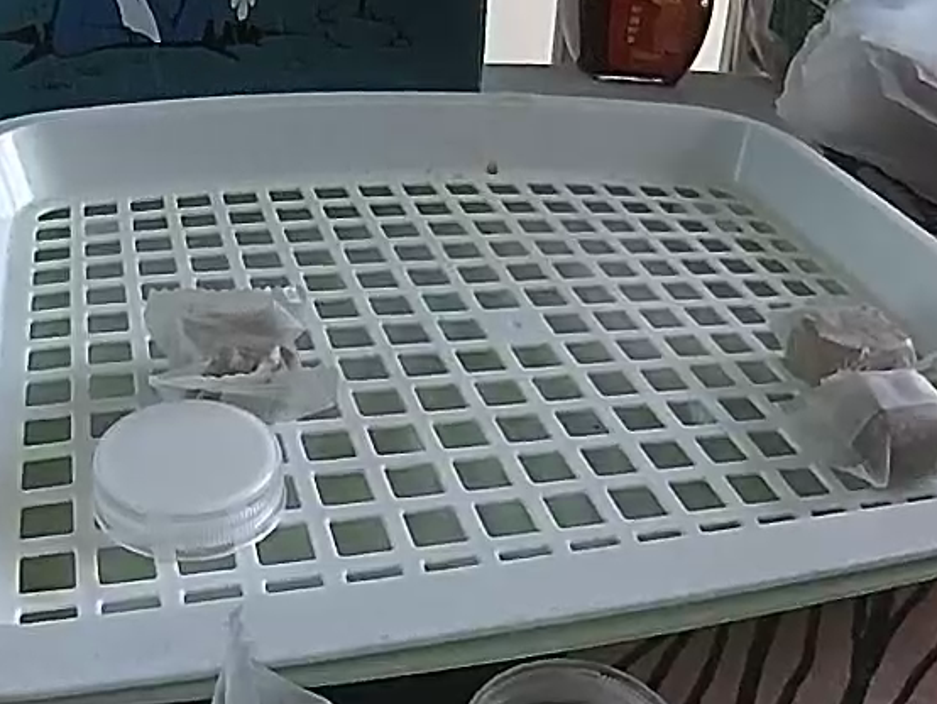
Query: Give an estimate of the distance between the white slotted tray at column 567, row 447 and the white lid at column 183, row 471. Round it.
Result: As the crow flies, the white slotted tray at column 567, row 447 to the white lid at column 183, row 471 is 9 cm.
Query: In this picture, how far from the camera is the white lid at column 183, row 471? Round it.
Result: The white lid at column 183, row 471 is at a depth of 21 cm.
Query: Looking at the picture, what's the actual width of the white lid at column 183, row 471? Round it.
Result: The true width of the white lid at column 183, row 471 is 4 cm.
